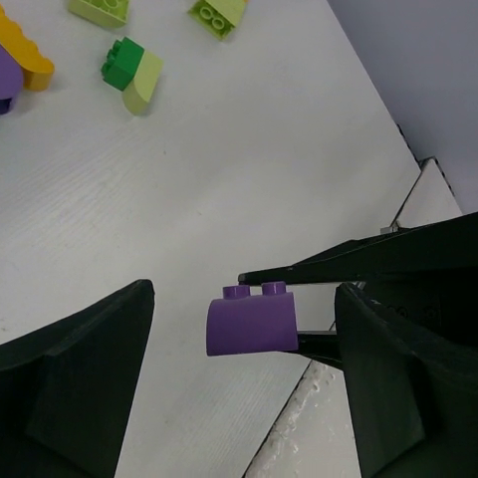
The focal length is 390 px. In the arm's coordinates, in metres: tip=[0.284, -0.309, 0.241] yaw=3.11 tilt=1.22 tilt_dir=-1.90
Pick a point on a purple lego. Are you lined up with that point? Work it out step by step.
Purple lego: at (245, 323)
Where the gripper would land if it went straight down: (82, 312)
Offset right in the image ≈ 0.000 m
Offset up in the image ≈ -0.012 m
Image right, in the arm's axes = (cos(yaw), sin(yaw)) = (cos(3.11), sin(3.11)) = (-1.000, 0.032)
Image up, in the arm's axes = (-sin(yaw), cos(yaw)) = (-0.032, -1.000)
Move = offset right × image right + offset up × image up = 0.000 × (-1.000, 0.032) + (-0.012) × (-0.032, -1.000) = (0.000, 0.012) m
New position = tip + move = (0.284, -0.309) + (0.000, 0.012) = (0.284, -0.297) m
Length of the move = √(0.000² + 0.012²) = 0.012 m
Lined up (within 0.02 m)? 0.012 < 0.02, so yes
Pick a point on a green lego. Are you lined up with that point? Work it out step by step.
Green lego: at (218, 15)
Where the gripper would land if it went straight down: (82, 312)
Offset right in the image ≈ 0.093 m
Offset up in the image ≈ 0.316 m
Image right, in the arm's axes = (cos(yaw), sin(yaw)) = (cos(3.11), sin(3.11)) = (-1.000, 0.032)
Image up, in the arm's axes = (-sin(yaw), cos(yaw)) = (-0.032, -1.000)
Move = offset right × image right + offset up × image up = 0.093 × (-1.000, 0.032) + 0.316 × (-0.032, -1.000) = (-0.103, -0.313) m
New position = tip + move = (0.284, -0.309) + (-0.103, -0.313) = (0.181, -0.622) m
Length of the move = √((-0.103)² + (-0.313)²) = 0.330 m
Lined up (within 0.02 m)? 0.330 ≥ 0.02, so no
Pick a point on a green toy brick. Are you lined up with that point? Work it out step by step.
Green toy brick: at (119, 69)
Where the gripper would land if it went straight down: (82, 312)
Offset right in the image ≈ -0.003 m
Offset up in the image ≈ 0.204 m
Image right, in the arm's axes = (cos(yaw), sin(yaw)) = (cos(3.11), sin(3.11)) = (-1.000, 0.032)
Image up, in the arm's axes = (-sin(yaw), cos(yaw)) = (-0.032, -1.000)
Move = offset right × image right + offset up × image up = -0.003 × (-1.000, 0.032) + 0.204 × (-0.032, -1.000) = (-0.004, -0.204) m
New position = tip + move = (0.284, -0.309) + (-0.004, -0.204) = (0.280, -0.513) m
Length of the move = √((-0.004)² + (-0.204)²) = 0.204 m
Lined up (within 0.02 m)? 0.204 ≥ 0.02, so no
